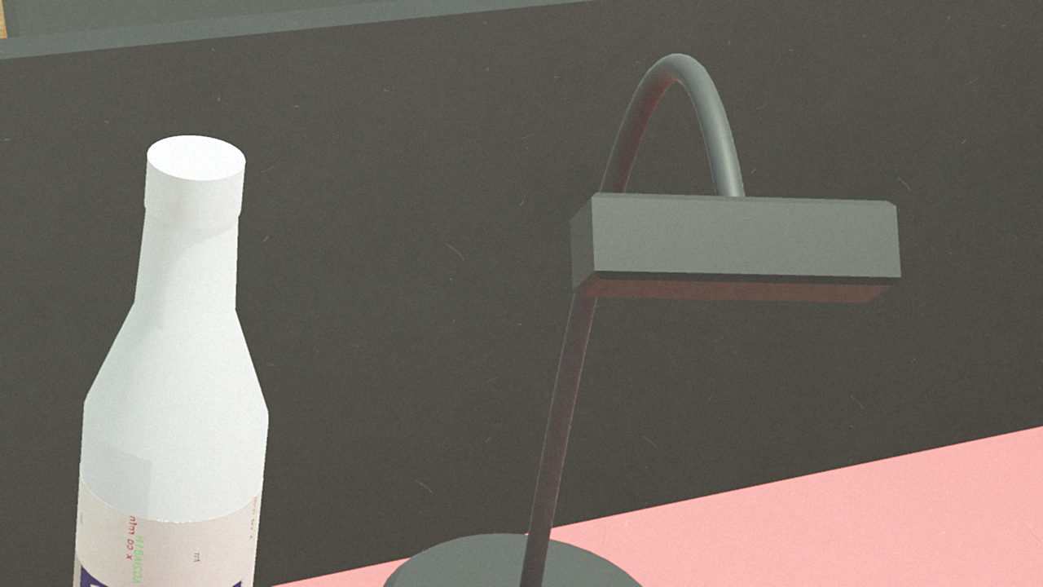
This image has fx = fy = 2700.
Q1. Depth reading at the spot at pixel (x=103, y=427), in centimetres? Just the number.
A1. 86.1

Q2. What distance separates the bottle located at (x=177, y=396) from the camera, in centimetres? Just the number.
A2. 85.2

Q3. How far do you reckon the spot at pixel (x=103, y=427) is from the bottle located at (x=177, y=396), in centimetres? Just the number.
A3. 2.8

